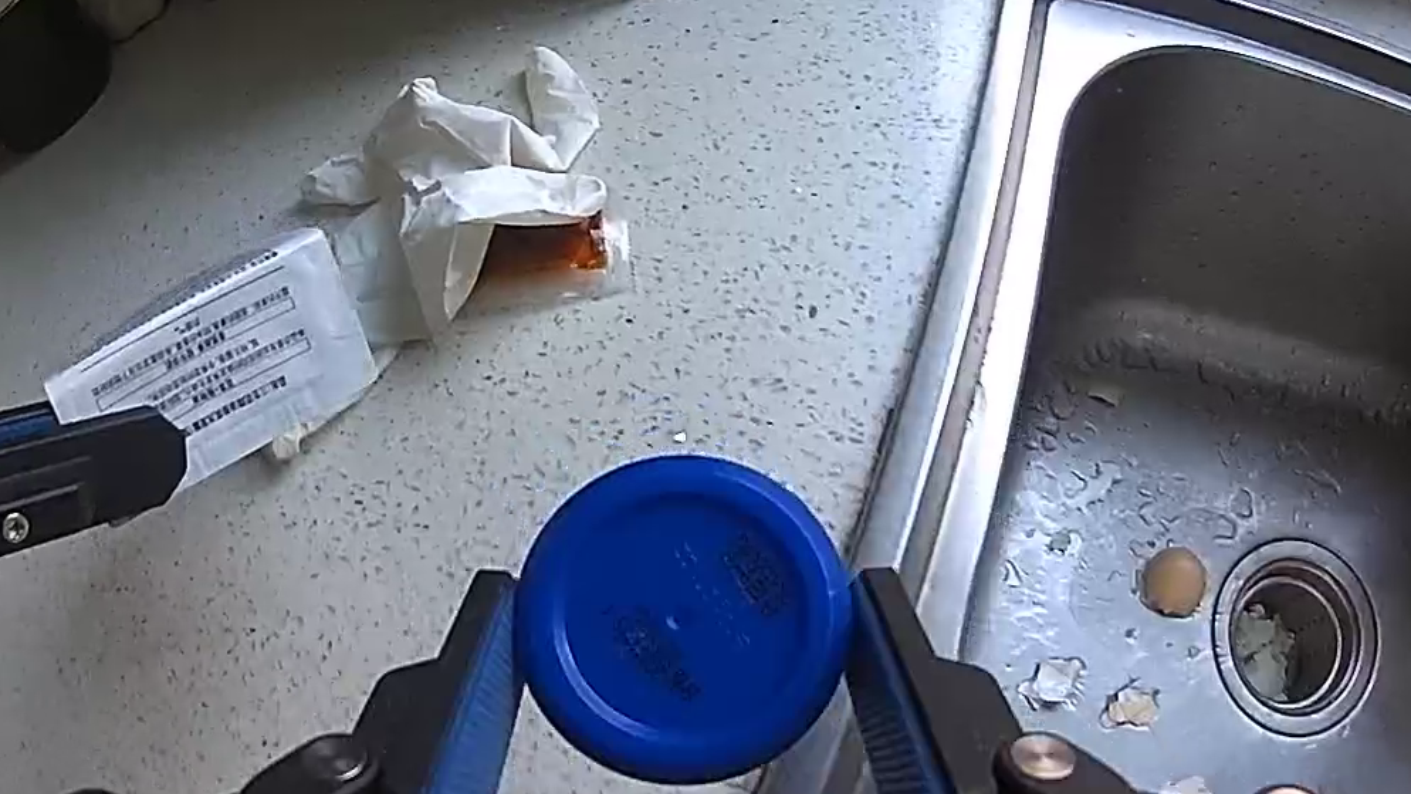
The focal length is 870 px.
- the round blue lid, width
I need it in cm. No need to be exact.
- It measures about 4 centimetres.
